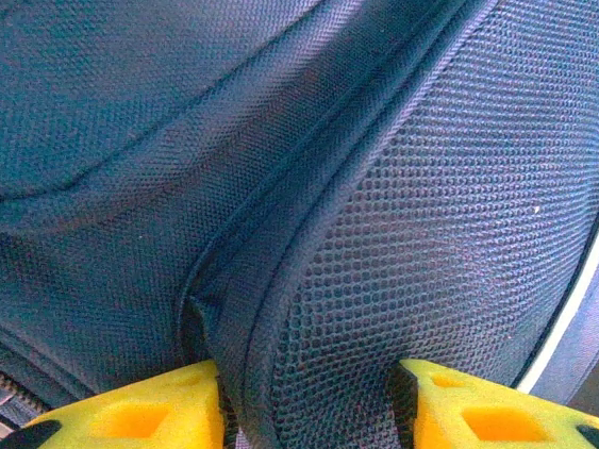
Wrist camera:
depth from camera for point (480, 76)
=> 9.5 cm
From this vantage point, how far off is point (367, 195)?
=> 8.4 cm
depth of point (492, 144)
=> 10.2 cm
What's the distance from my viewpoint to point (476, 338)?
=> 10.5 cm
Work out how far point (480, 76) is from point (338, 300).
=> 6.2 cm
